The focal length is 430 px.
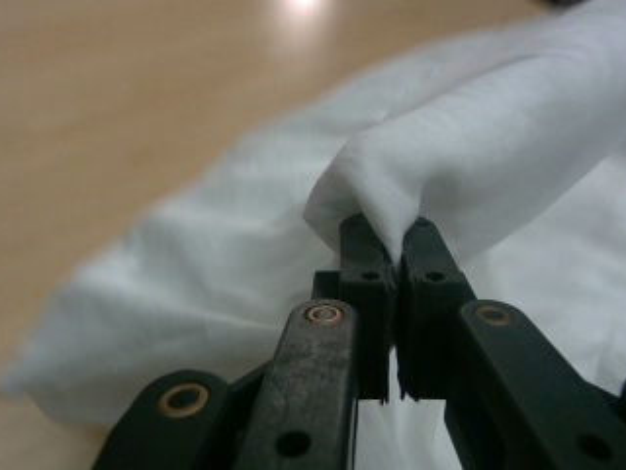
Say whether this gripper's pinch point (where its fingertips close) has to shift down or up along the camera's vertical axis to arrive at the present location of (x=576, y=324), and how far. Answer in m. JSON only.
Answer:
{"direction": "down", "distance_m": 0.042}

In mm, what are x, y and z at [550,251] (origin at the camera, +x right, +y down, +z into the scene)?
(147, 10, 252)

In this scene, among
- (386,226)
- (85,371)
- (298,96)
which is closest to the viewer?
(386,226)

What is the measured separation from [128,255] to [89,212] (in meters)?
0.040

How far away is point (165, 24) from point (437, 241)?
1.107 feet

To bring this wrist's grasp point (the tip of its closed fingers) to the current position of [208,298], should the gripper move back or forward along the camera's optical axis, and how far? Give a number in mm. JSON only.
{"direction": "forward", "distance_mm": 92}

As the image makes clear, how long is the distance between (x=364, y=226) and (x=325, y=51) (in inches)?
11.60

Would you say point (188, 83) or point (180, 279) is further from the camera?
point (188, 83)

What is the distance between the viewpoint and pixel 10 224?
22.1 centimetres

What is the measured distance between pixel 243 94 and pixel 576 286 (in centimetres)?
25.2

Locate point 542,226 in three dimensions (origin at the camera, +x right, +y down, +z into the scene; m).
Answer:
(0.149, -0.006, 0.264)

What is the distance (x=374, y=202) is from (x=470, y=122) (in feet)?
0.156

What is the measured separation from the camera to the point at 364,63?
0.357 m

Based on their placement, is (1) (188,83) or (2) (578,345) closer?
(2) (578,345)

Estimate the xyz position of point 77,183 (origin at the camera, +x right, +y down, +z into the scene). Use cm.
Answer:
(-12.8, -2.8, 24.1)

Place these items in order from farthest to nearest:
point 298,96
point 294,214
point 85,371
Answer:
1. point 298,96
2. point 294,214
3. point 85,371

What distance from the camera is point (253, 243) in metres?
0.227

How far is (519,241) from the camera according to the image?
0.255m

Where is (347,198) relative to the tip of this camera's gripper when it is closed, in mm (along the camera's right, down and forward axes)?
(-9, -17, 0)

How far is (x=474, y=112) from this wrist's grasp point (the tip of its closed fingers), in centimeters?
5.6

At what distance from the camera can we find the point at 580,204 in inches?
10.98

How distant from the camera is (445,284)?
0.252ft

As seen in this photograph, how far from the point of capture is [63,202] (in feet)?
0.762

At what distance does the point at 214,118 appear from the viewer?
28.8 cm

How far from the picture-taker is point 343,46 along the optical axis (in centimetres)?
36.9
